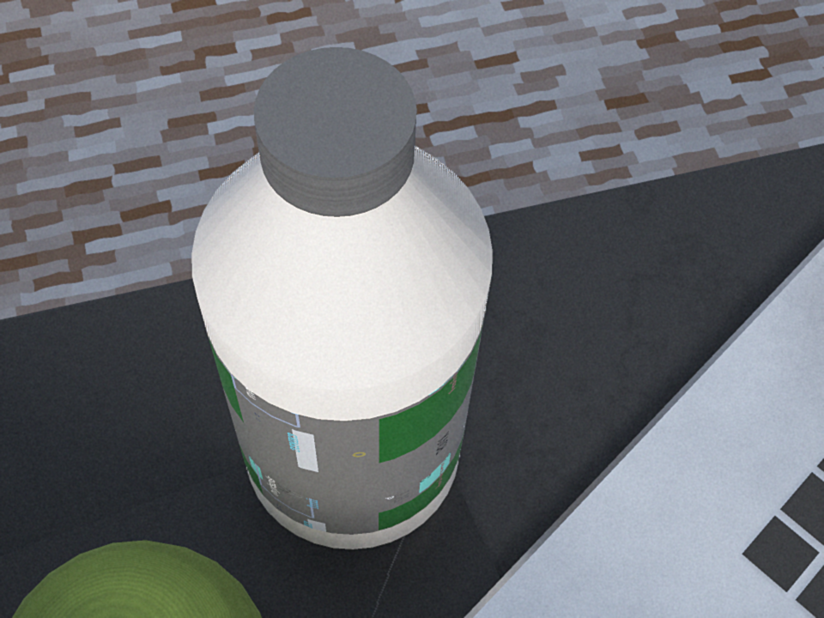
Q: I wonder if point column 564, row 377 is further away from the camera than the bottle at column 344, row 302.
A: Yes
Q: What's the z-distance of point column 722, row 62 from the camera, in cm?
A: About 126.4 centimetres from the camera.
Q: I'm trying to figure out how much farther back point column 651, row 12 is than point column 91, row 260. Any idea, in cm?
A: Just about 16.9 centimetres.
